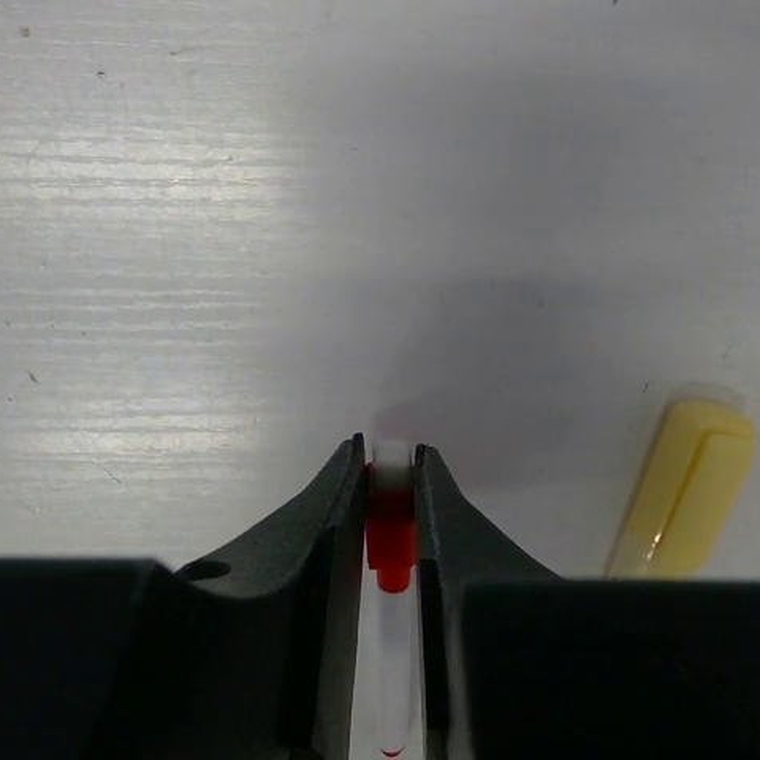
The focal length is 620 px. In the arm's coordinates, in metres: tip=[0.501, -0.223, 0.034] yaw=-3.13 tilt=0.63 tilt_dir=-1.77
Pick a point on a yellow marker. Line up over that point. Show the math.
Yellow marker: at (700, 459)
Spot straight below the gripper: (394, 457)
Gap right in the image ≈ 0.082 m
Gap up in the image ≈ -0.006 m
Image right, in the arm's axes = (cos(yaw), sin(yaw)) = (cos(-3.13), sin(-3.13)) = (-1.000, -0.012)
Image up, in the arm's axes = (-sin(yaw), cos(yaw)) = (0.012, -1.000)
Move = gap right × image right + gap up × image up = 0.082 × (-1.000, -0.012) + (-0.006) × (0.012, -1.000) = (-0.082, 0.005) m
New position = tip + move = (0.501, -0.223) + (-0.082, 0.005) = (0.419, -0.218) m
Distance to move = √((-0.082)² + 0.005²) = 0.082 m
Lined up already (within 0.02 m)? 0.082 ≥ 0.02, so no
